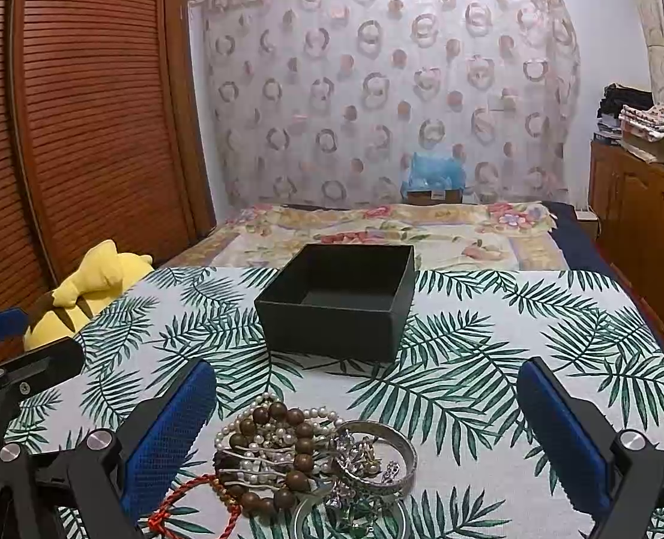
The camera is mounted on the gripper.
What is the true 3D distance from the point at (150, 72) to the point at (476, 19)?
I'd say 169.7 cm.
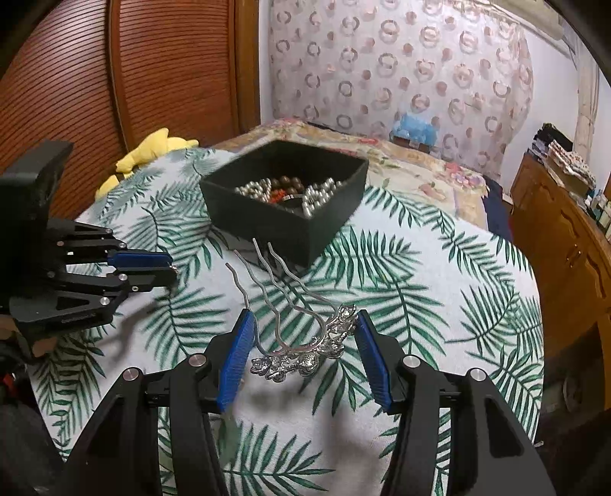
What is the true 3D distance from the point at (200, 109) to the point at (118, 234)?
I'd say 106.1 cm.
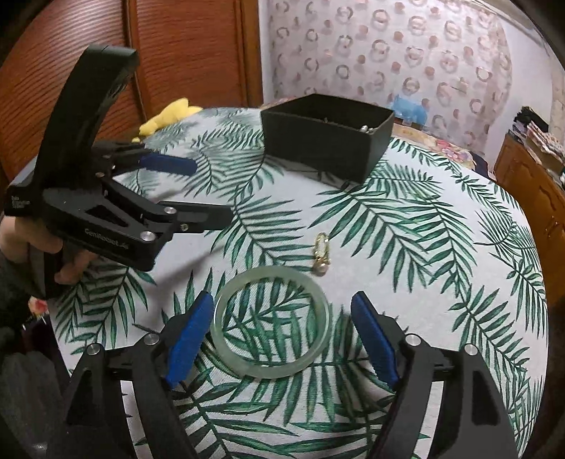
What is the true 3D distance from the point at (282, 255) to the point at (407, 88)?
I'd say 207.0 cm.
